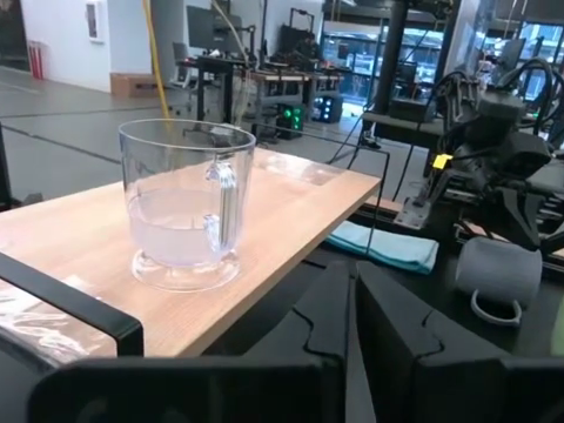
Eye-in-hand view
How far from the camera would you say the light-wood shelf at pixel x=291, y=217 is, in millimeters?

351 millimeters

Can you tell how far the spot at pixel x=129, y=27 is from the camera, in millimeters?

5567 millimeters

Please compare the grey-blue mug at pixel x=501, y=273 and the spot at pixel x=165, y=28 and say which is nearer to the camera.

The grey-blue mug at pixel x=501, y=273

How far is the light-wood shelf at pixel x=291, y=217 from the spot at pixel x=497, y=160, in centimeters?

29.6 centimeters

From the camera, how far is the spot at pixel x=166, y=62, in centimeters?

536.8 centimeters

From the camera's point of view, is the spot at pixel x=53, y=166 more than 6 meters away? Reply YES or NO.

NO

